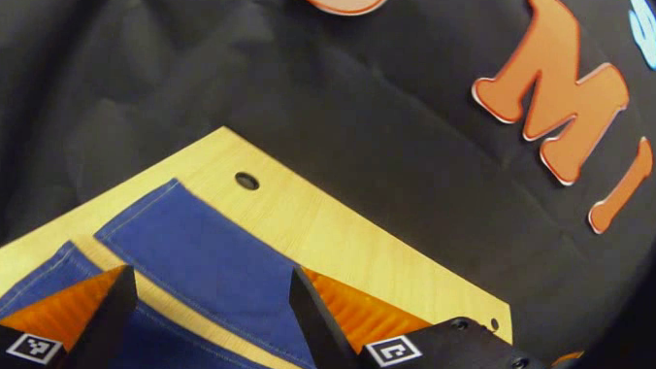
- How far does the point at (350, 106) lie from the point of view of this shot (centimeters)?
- The point at (350, 106) sits about 62.7 cm away.
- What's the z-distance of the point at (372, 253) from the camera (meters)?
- 0.681 m from the camera.
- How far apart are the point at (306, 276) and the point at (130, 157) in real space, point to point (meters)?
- It's about 0.775 m.
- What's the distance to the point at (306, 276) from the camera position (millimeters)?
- 148 mm from the camera.
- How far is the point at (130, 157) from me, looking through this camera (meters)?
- Close to 0.711 m.
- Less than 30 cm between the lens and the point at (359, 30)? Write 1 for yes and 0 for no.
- 0
